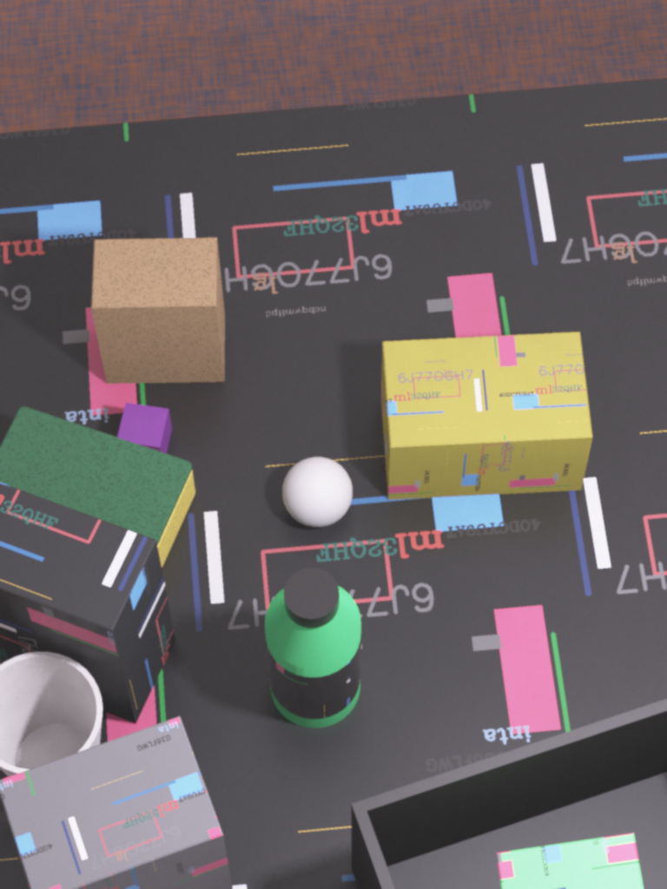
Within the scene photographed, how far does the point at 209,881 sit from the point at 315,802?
13.8cm

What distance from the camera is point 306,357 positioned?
1403 millimetres

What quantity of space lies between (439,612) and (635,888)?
236 millimetres

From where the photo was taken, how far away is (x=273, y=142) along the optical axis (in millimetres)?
1479

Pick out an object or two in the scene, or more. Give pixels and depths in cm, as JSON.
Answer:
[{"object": "box", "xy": [159, 310], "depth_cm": 131.4}, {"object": "block", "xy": [146, 426], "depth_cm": 135.0}]

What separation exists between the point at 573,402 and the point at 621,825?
0.249 metres

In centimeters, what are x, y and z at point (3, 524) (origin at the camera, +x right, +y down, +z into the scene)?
(-18.0, 4.4, 118.9)

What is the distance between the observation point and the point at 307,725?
1.285 metres

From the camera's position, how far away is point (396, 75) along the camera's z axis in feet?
7.497

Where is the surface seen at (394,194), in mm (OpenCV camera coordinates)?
(41, -167, 1459)

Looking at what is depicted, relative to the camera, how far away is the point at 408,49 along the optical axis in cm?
230.1

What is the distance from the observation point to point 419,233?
4.741 feet

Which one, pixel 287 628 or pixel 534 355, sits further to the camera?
pixel 534 355

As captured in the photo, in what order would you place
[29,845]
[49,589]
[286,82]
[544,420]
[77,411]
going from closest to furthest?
[29,845] → [49,589] → [544,420] → [77,411] → [286,82]

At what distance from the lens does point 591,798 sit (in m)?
1.264

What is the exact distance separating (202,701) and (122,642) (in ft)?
0.399

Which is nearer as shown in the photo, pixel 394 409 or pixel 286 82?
pixel 394 409

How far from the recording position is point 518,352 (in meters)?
1.319
